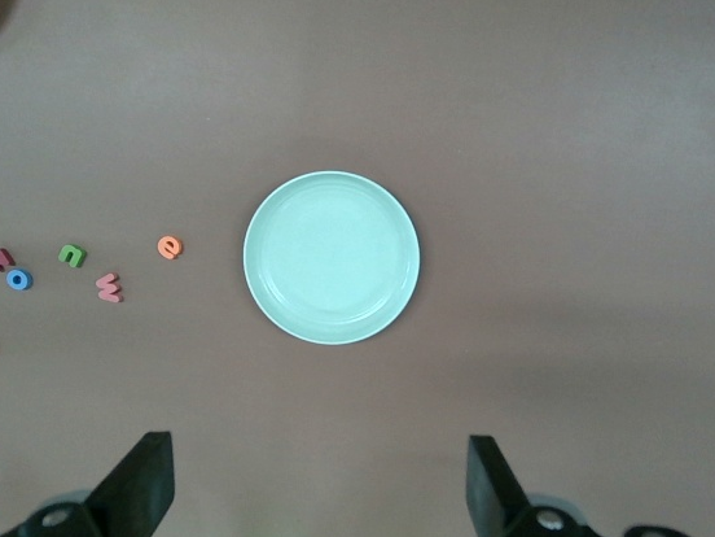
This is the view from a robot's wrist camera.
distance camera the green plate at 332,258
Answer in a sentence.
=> It's 585 mm away.
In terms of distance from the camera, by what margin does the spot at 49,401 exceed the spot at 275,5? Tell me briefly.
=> About 109 mm.
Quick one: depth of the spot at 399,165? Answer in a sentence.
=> The camera is 565 mm from the spot at 399,165.
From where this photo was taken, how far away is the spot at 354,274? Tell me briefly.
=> About 588 mm.
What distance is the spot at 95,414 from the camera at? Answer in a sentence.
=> That's 644 mm.
